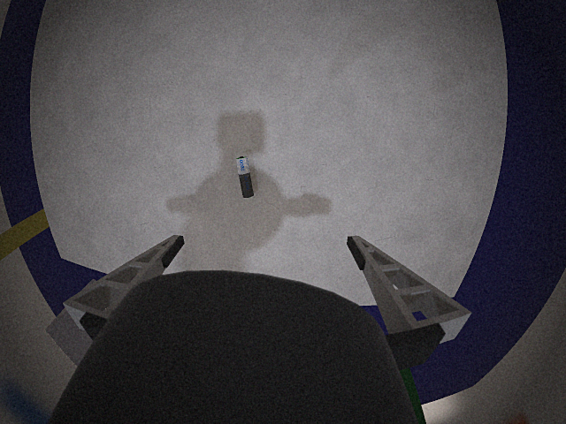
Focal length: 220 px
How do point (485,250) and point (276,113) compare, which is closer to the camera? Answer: point (276,113)
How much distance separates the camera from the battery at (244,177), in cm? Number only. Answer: 26.3
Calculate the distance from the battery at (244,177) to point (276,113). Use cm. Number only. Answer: 8.6
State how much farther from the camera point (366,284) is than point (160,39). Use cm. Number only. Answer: 12.6
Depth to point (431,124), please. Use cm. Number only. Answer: 23.1
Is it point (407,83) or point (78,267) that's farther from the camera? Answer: point (78,267)
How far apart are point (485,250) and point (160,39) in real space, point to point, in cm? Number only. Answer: 213.4
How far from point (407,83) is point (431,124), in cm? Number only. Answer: 6.2
